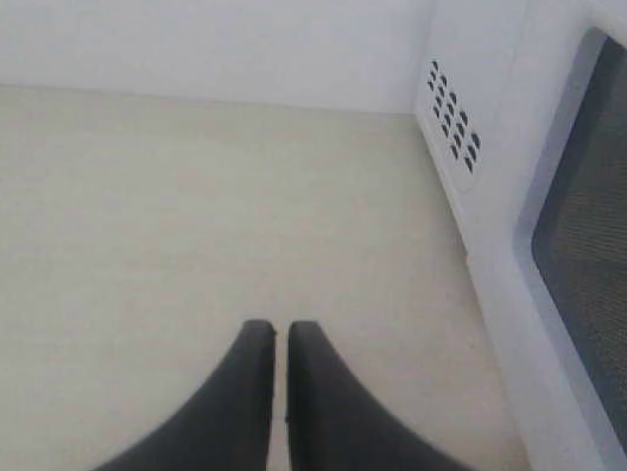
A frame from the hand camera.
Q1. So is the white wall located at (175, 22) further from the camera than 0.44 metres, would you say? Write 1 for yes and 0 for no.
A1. 1

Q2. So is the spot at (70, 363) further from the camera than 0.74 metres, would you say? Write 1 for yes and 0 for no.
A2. 0

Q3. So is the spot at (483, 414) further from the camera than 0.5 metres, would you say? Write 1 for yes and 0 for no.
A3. 0

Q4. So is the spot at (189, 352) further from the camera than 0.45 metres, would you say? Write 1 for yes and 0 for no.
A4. 0

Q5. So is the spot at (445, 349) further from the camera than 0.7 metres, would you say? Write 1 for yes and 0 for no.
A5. 0

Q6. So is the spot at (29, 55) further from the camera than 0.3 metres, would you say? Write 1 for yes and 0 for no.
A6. 1

